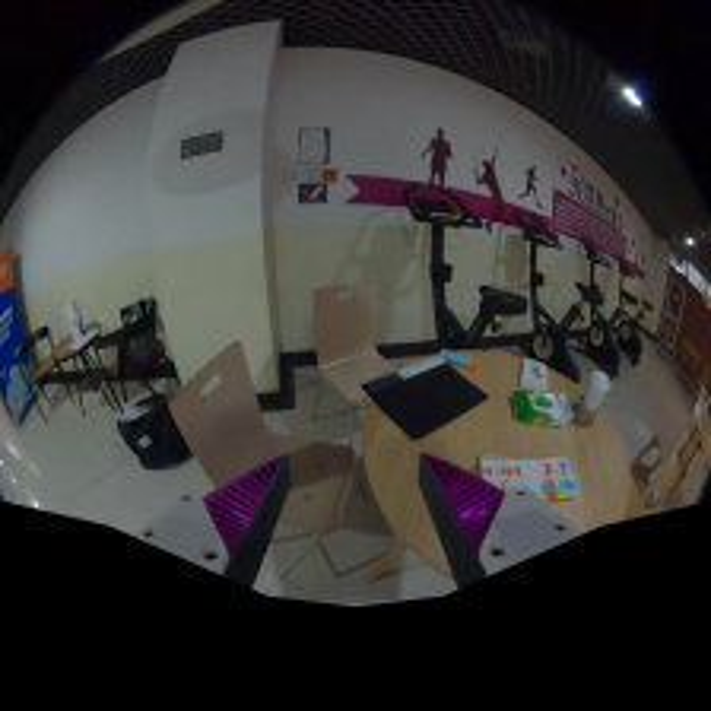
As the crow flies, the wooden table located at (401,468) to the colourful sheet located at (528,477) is 0.3 metres.
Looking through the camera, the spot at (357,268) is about 2.1 metres away.
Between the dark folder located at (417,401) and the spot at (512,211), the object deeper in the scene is the spot at (512,211).
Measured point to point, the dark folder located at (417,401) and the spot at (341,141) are 1.8 metres apart.
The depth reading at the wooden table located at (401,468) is 0.6 metres.
